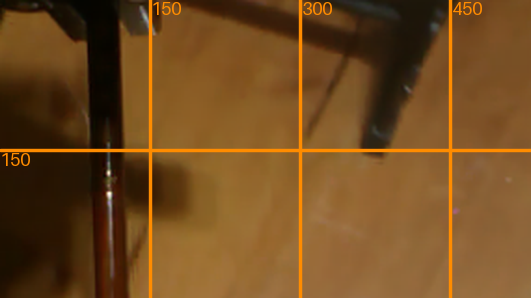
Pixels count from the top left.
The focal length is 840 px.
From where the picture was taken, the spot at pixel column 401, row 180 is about 49.6 centimetres away.
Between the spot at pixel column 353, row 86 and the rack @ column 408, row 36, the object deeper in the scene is the spot at pixel column 353, row 86.
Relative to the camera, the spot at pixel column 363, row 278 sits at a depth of 47.6 centimetres.
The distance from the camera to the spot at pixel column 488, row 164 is 50.3 centimetres.
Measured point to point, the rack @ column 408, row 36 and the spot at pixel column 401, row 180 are 9.8 centimetres apart.
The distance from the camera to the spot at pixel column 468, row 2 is 53.5 centimetres.
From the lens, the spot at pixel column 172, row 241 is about 47.5 centimetres away.
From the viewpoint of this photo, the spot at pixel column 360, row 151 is 50.0 centimetres away.
